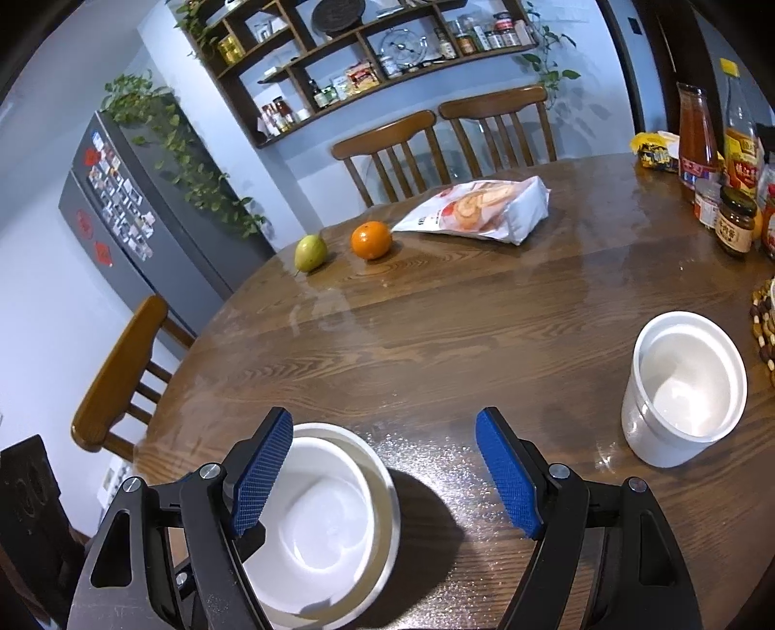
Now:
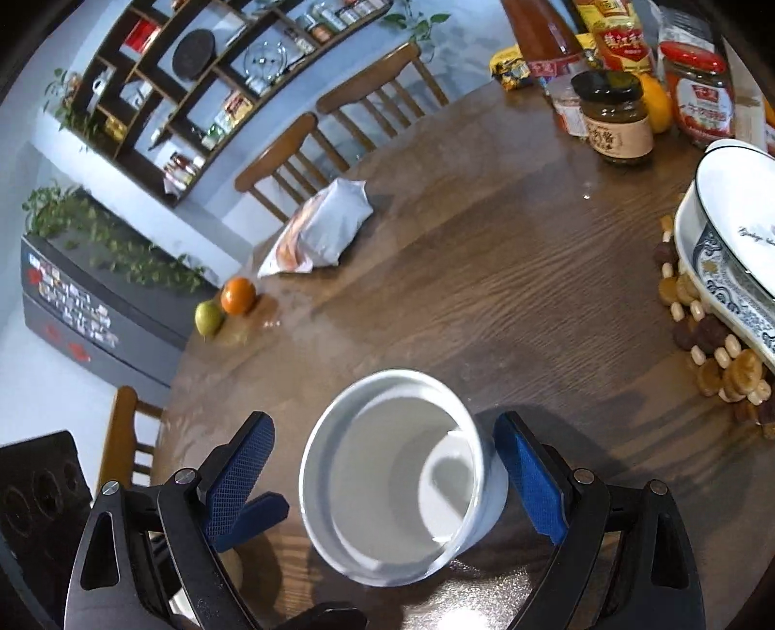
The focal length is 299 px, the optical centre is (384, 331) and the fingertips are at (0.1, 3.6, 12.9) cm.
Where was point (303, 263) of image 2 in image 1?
[491, 231]
